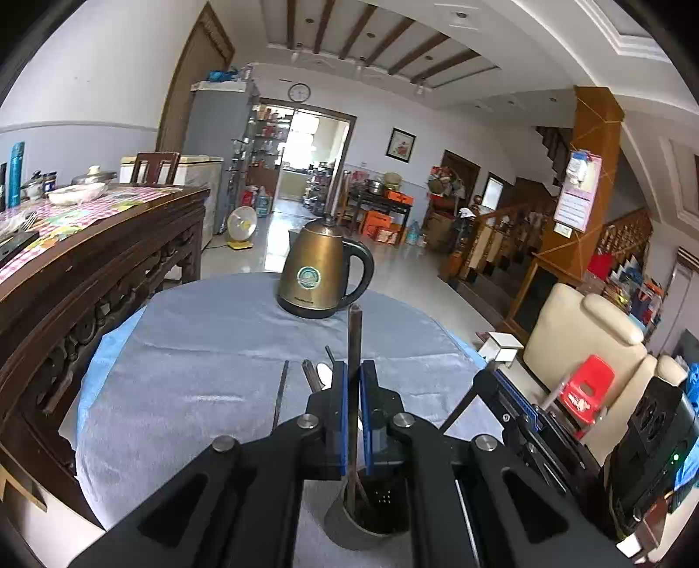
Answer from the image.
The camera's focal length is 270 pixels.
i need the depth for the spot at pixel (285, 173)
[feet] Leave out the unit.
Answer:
15
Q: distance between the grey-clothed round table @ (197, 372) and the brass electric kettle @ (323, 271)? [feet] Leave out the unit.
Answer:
1
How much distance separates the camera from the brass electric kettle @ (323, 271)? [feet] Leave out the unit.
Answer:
2
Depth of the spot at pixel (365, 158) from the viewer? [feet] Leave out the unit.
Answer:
14
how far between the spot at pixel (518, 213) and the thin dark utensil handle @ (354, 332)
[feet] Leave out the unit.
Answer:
13
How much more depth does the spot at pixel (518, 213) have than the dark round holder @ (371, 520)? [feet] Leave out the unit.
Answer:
9
